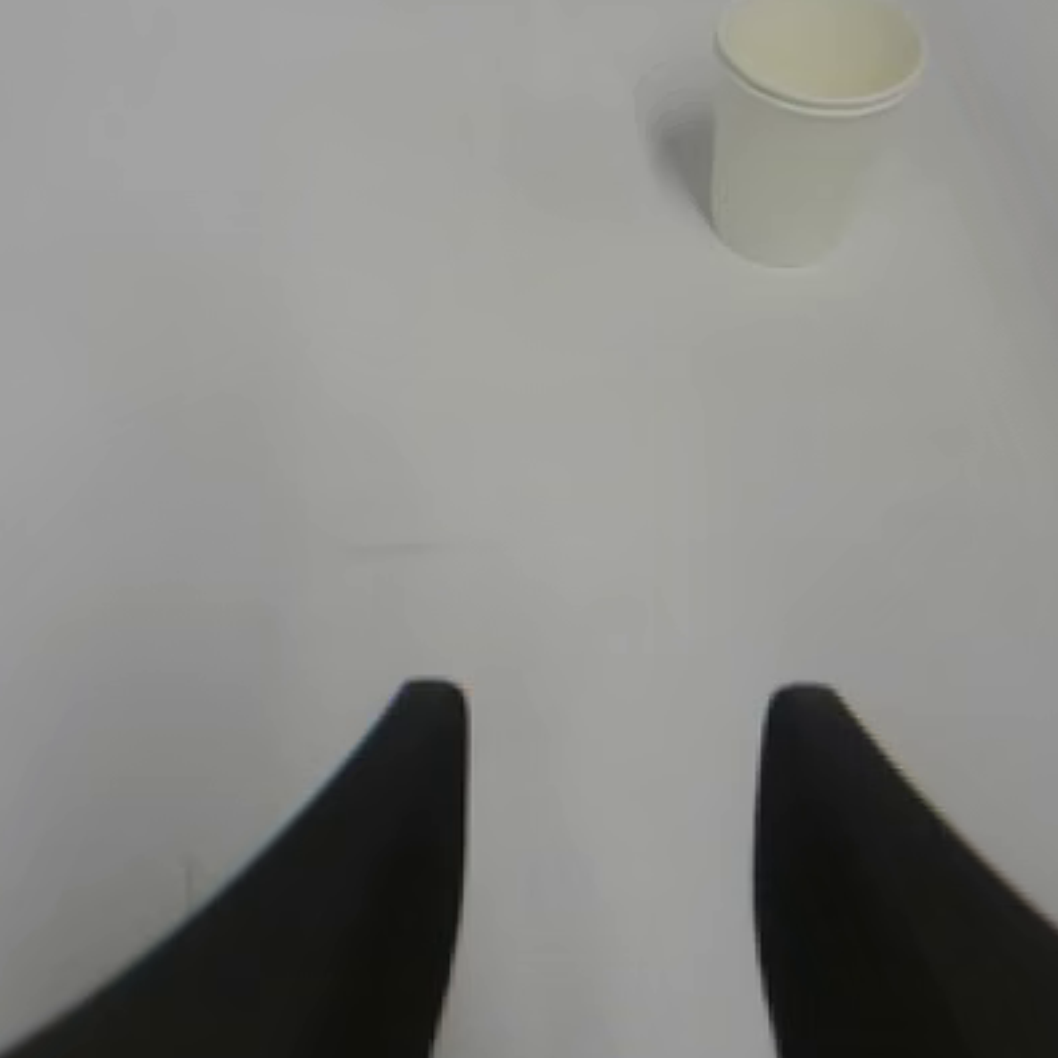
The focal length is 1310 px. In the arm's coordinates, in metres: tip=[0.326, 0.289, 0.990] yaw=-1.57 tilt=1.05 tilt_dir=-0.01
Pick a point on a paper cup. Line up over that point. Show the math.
Paper cup: at (820, 52)
Going straight down, the gripper lands: below the image
Error right in the image ≈ 0.079 m
Error up in the image ≈ 0.354 m
Image right, in the arm's axes = (cos(yaw), sin(yaw)) = (cos(-1.57), sin(-1.57)) = (0.001, -1.000)
Image up, in the arm's axes = (-sin(yaw), cos(yaw)) = (1.000, 0.001)
Move = error right * image right + error up * image up = 0.079 * (0.001, -1.000) + 0.354 * (1.000, 0.001) = (0.354, -0.079) m
New position = tip + move = (0.326, 0.289) + (0.354, -0.079) = (0.680, 0.210) m
Length of the move = sqrt(0.354^2 + (-0.079)^2) = 0.363 m
Lined up already (within 0.02 m)? 0.363 >= 0.02, so no
